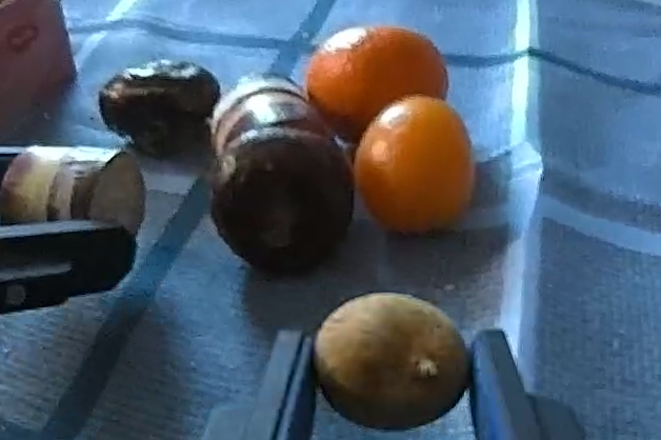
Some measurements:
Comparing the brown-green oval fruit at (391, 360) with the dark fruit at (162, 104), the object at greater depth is the dark fruit.
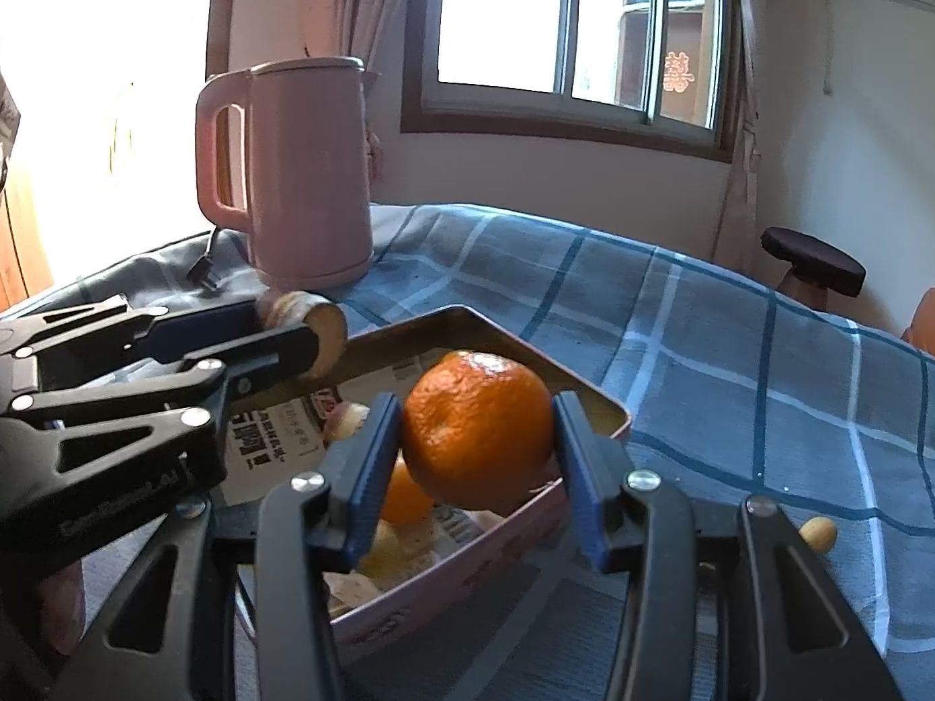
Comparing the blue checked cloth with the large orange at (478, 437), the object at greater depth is the blue checked cloth.
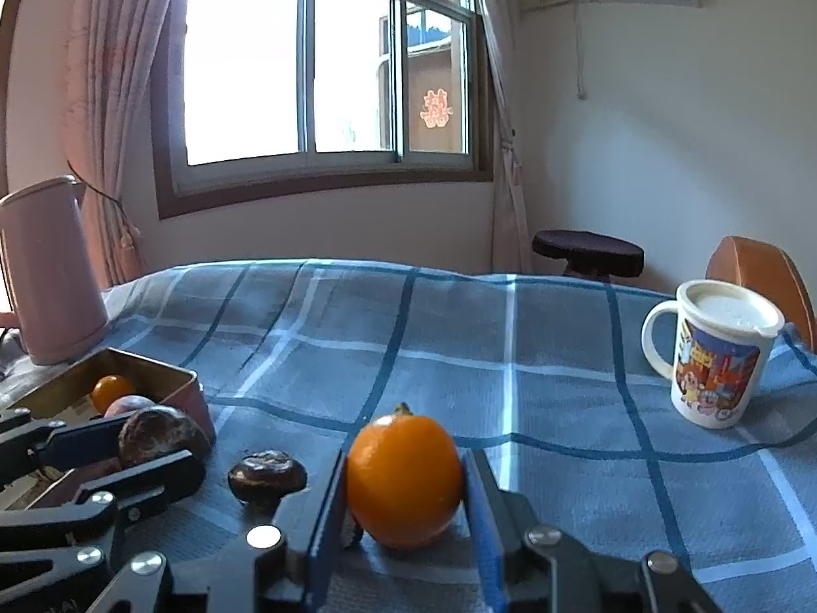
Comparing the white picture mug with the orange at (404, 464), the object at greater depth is the white picture mug.
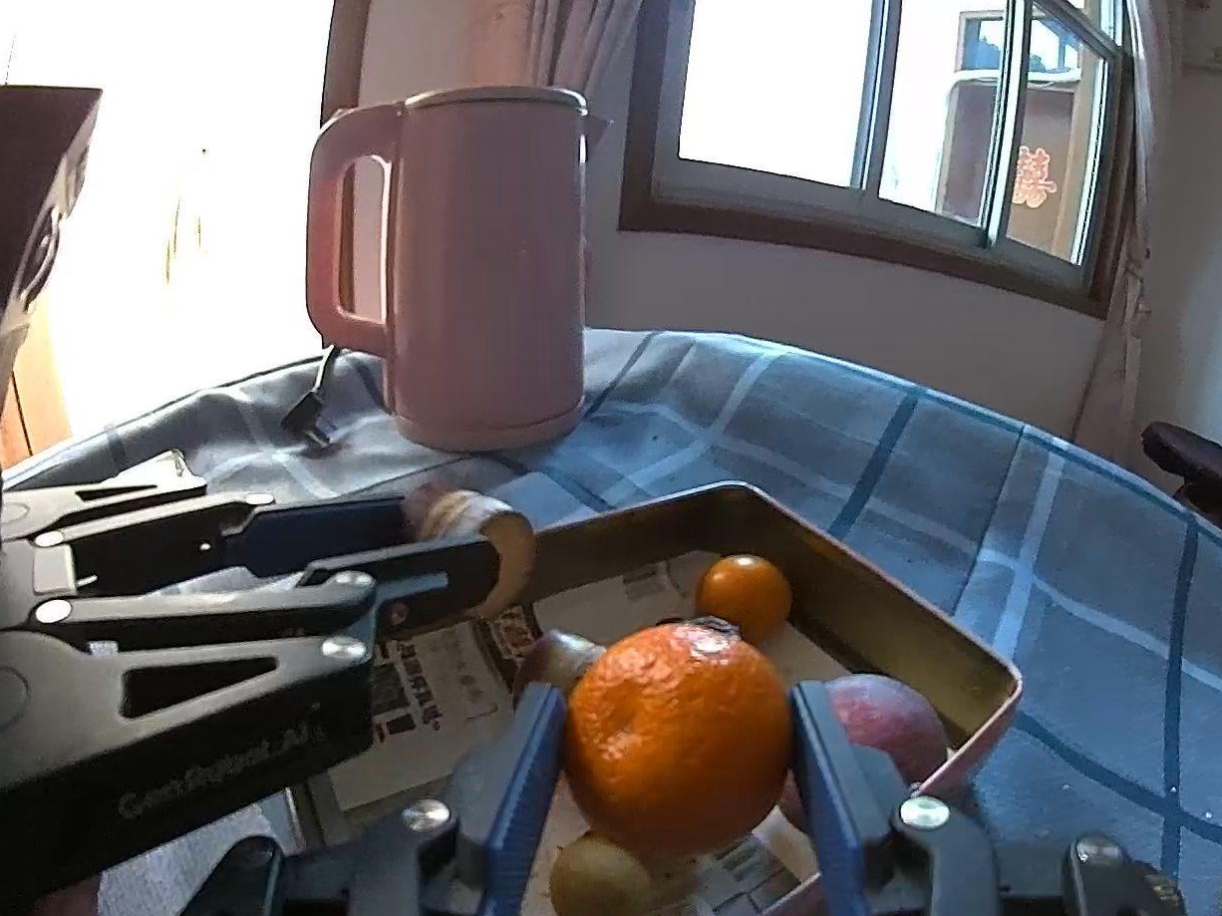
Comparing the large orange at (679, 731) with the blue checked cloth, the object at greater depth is the blue checked cloth.
